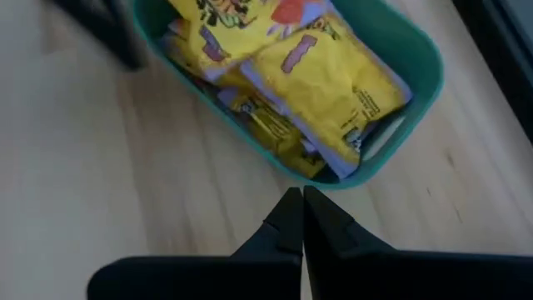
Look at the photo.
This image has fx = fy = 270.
Input: Grasp planning: width of the yellow candy packet at (317,72)? (in mm) A rough figure will do. Format: JSON
Output: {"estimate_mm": 63}
Input: Please determine how far apart the yellow candy packet at (317,72) and the teal bin at (398,42) are. (in mm) A rough figure will do. Format: JSON
Output: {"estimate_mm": 60}
Input: the depth at the teal bin at (398,42)? (in mm) A rough figure will do. Format: JSON
Output: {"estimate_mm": 156}
Input: Estimate the distance from the camera to the yellow candy packet at (317,72). (in mm) A rough figure will do. Format: JSON
Output: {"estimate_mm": 134}
